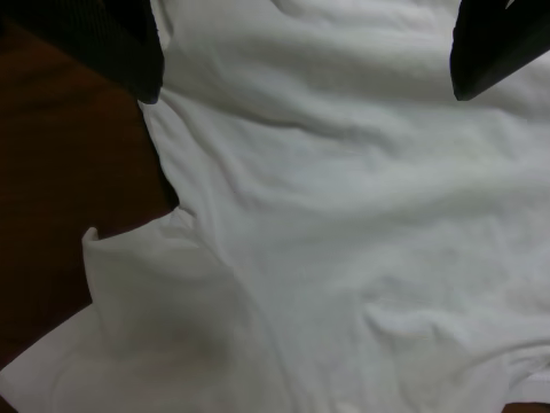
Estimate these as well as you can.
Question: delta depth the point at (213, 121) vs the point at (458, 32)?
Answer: About 176 mm

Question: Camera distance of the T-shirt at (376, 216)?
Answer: About 262 mm

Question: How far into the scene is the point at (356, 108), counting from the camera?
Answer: About 261 mm

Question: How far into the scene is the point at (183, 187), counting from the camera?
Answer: About 264 mm

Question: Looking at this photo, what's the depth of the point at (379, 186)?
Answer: About 261 mm

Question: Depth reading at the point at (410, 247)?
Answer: About 261 mm

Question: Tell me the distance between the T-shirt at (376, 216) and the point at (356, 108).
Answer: About 78 mm

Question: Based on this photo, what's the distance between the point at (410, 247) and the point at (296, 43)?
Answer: About 167 mm

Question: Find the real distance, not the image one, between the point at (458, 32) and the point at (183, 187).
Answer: About 208 mm

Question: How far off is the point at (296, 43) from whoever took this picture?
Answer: About 262 mm

